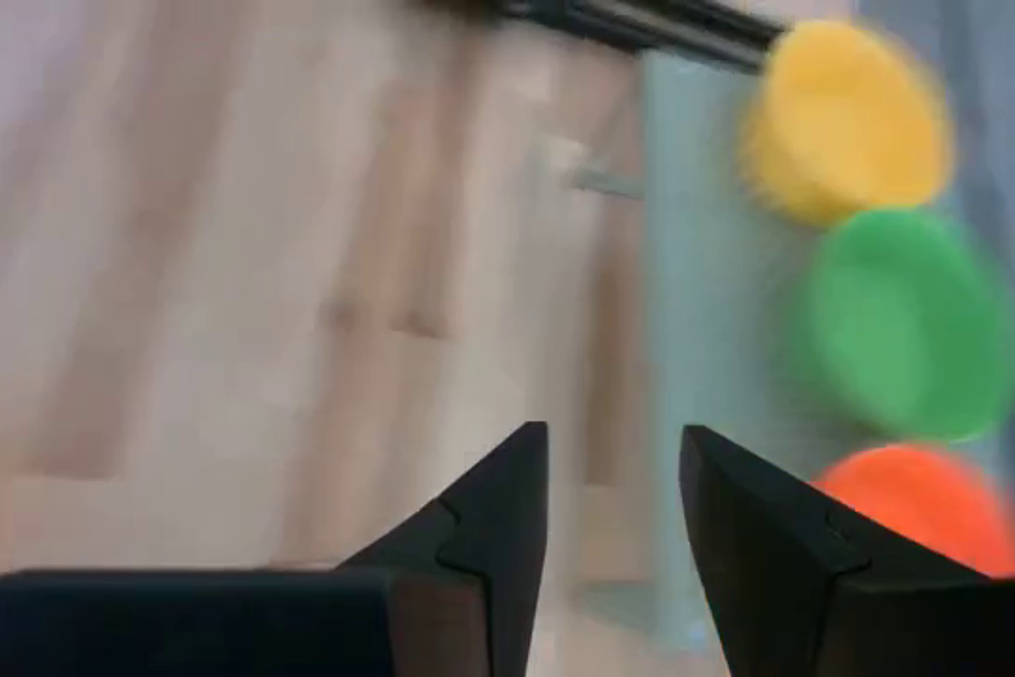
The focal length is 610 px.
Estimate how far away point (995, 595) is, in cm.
3.9
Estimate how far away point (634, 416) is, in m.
0.434
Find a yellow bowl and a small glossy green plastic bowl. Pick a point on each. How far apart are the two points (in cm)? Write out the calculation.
Yellow bowl: pixel (844, 125), depth: about 31.8 cm
Small glossy green plastic bowl: pixel (906, 341), depth: about 32.5 cm
Gap in the image plane: about 11.9 cm
Depth gap = 32.5 - 31.8 = 0.7 cm
Distance = sqrt(gap in the image plane^2 + depth gap^2) = sqrt(11.9^2 + 0.7^2) = 11.9 cm
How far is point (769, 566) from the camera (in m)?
0.071
